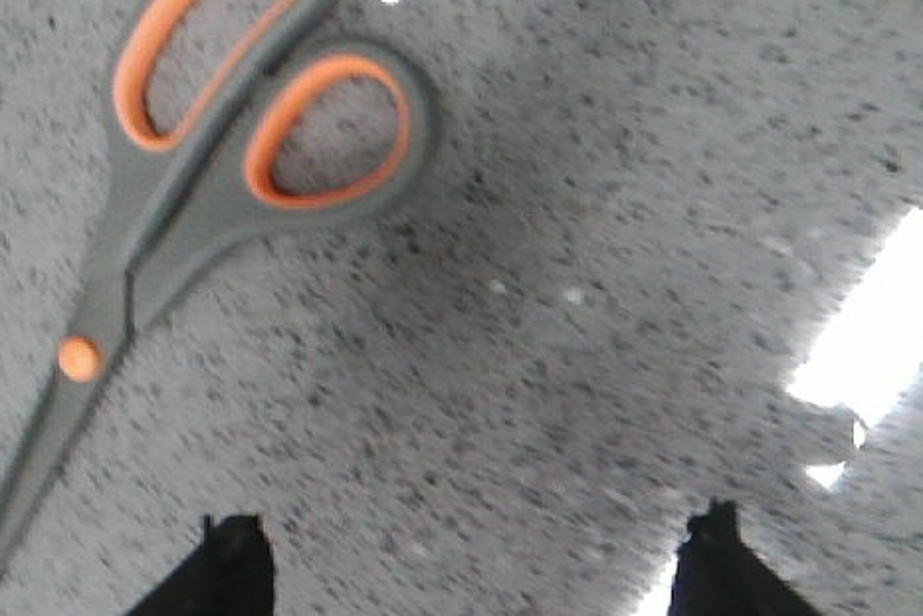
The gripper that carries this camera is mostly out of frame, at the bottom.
Input: Give me the side offset to the scissors, measured from the fingertips.
Output: Left by 2.6 inches
Input: What's the along-axis gap between the gripper tips and the scissors?
Output: About 5.3 inches
Input: How much up or down, in tool terms, separates the jaws' aim from the scissors?
Output: Up by 0.6 inches
